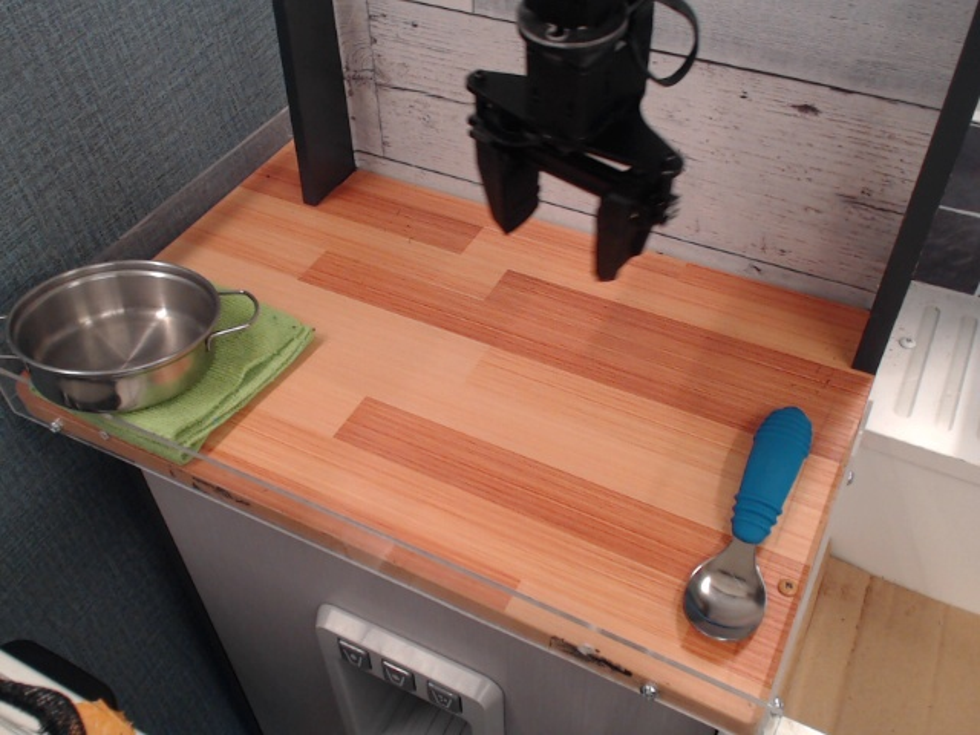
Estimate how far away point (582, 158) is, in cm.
38.3
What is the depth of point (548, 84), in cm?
35.0
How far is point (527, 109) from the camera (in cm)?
36.7
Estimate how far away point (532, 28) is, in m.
0.331
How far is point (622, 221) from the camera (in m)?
0.367
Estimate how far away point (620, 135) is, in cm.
36.3
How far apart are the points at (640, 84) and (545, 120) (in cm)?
4.4
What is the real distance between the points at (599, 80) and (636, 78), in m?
0.030
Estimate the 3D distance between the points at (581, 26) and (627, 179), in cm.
6.4
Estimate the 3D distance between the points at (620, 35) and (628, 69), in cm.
3.0
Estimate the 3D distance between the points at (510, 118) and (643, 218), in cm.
7.3
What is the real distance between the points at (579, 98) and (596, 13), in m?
0.034
